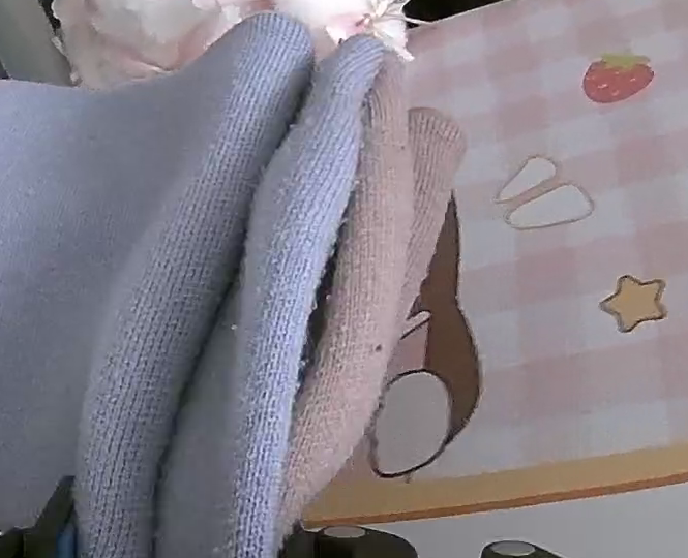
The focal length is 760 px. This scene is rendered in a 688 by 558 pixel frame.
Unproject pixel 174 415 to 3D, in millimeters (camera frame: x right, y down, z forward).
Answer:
(-24, 20, 109)

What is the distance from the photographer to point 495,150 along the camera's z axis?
369 mm

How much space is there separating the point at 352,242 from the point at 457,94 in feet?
1.018

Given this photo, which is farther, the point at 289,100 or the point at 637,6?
the point at 637,6

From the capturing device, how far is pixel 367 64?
13.4cm

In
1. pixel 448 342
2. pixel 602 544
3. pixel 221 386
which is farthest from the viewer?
pixel 448 342

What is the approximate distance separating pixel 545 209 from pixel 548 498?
0.133 meters

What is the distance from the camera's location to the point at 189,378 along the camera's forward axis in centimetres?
11.1

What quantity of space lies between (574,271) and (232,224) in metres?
0.212

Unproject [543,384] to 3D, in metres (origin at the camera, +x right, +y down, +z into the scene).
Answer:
(0.074, 0.037, 0.273)

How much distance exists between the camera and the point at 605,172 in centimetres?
32.6

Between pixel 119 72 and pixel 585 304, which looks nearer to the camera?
pixel 585 304

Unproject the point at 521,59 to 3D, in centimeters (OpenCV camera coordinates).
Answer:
(10.1, -11.8, 40.5)

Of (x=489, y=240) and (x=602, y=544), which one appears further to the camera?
(x=489, y=240)

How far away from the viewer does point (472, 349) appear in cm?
29.8

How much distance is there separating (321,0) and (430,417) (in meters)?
0.243

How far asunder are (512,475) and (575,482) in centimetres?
2.3

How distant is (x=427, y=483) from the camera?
26.7 cm

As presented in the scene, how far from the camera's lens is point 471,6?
49.4 cm

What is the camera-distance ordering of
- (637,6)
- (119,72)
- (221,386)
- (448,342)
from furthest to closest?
(119,72) → (637,6) → (448,342) → (221,386)

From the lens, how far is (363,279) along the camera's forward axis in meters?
0.120

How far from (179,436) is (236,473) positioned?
1.4cm

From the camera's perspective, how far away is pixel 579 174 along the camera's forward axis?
334 millimetres
